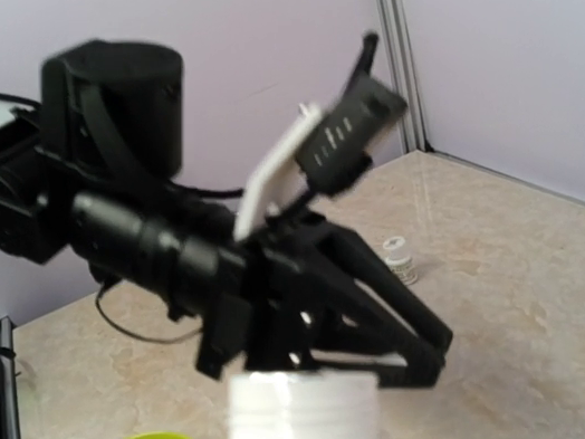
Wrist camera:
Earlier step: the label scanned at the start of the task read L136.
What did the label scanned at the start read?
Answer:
The label read L136.
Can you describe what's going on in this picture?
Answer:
A black robot arm with a gripper reaches over a beige, marble-patterned surface, with a small white container behind it and pale walls around.
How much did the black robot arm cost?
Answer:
I can't tell the robot arm's price from the photo.
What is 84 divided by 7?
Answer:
It's 12.
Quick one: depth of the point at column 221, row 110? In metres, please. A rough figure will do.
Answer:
0.84 metres.
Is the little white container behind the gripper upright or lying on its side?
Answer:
It is standing upright.
